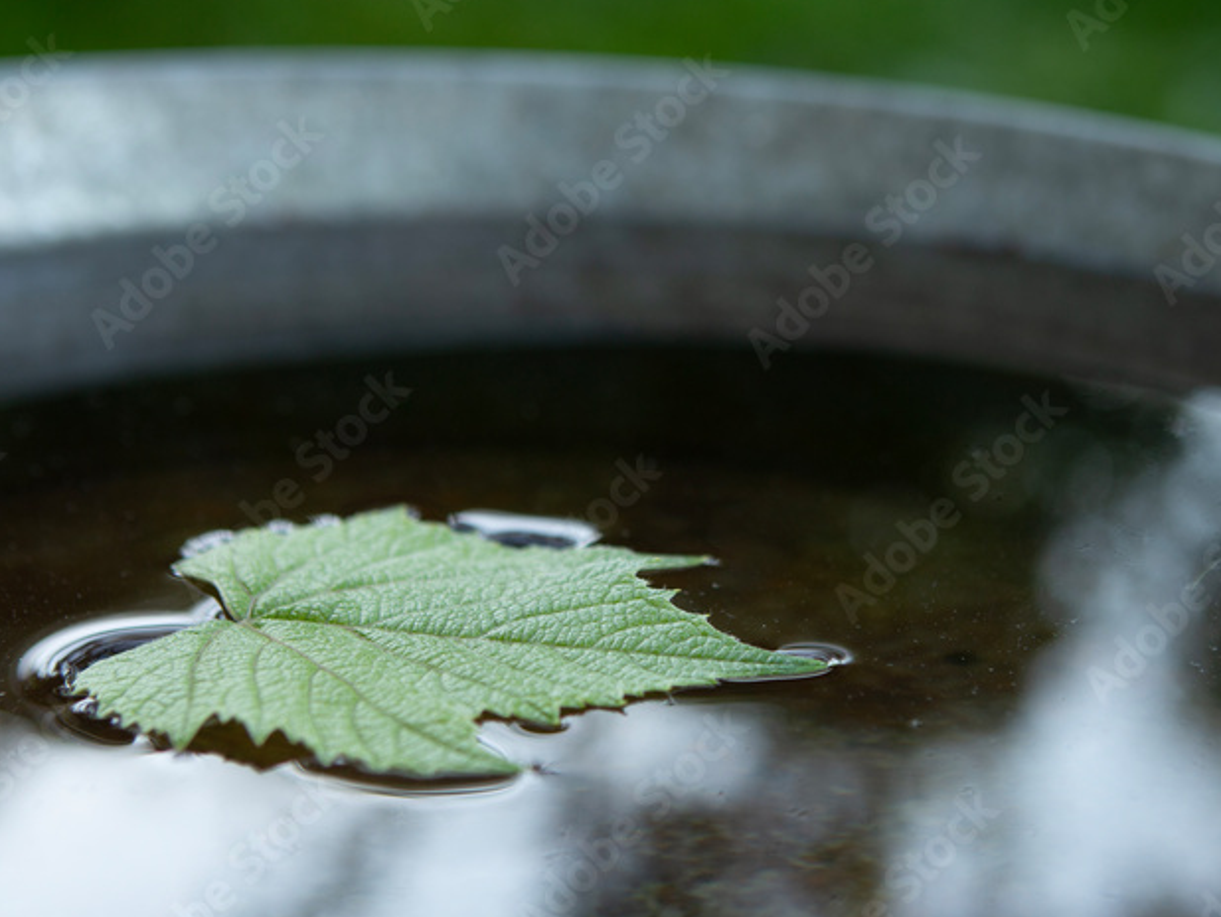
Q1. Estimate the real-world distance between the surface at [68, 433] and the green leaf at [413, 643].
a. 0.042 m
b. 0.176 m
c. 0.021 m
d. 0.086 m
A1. d

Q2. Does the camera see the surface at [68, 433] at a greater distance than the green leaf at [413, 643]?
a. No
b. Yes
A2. b

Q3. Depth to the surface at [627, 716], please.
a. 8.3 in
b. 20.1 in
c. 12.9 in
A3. c

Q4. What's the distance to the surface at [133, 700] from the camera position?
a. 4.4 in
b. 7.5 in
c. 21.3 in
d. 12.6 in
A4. d

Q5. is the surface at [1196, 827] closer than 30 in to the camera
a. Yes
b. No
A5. a

